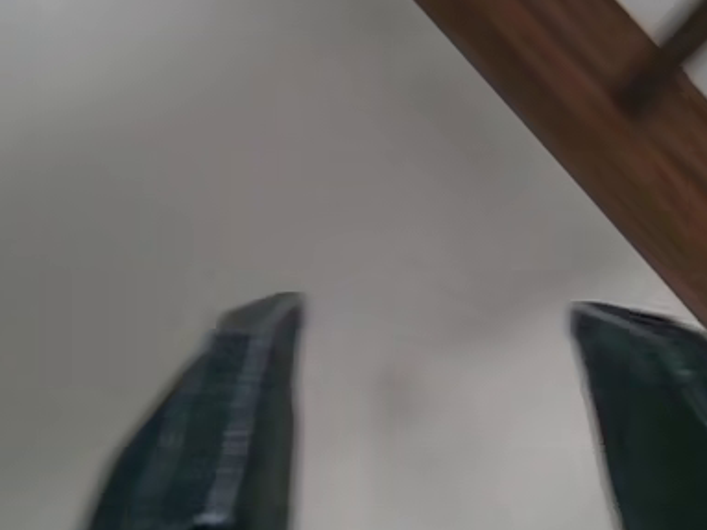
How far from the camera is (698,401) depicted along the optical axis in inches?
2.74

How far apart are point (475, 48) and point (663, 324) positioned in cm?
8.9

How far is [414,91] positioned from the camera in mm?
166

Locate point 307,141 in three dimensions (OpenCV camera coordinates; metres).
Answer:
(-0.010, -0.027, 0.160)

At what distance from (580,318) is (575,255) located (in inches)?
2.27

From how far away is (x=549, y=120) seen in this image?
0.153 m

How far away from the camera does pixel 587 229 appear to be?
16.1cm

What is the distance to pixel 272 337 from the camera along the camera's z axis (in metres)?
0.082

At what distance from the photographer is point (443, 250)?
155 millimetres

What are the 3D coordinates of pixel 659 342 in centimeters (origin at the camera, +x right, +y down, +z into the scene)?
(3.4, 0.9, 8.1)

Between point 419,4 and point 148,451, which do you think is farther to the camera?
point 419,4

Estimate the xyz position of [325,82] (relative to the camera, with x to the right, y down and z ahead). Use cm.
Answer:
(-0.6, -4.1, 16.5)

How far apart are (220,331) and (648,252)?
0.107m

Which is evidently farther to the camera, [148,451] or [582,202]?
[582,202]

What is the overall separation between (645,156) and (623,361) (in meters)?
0.077

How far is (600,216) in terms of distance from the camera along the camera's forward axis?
0.163 meters

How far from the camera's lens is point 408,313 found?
0.485ft

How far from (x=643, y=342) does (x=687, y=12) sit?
69 millimetres

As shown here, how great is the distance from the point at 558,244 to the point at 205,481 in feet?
0.374

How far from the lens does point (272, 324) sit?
0.279 ft
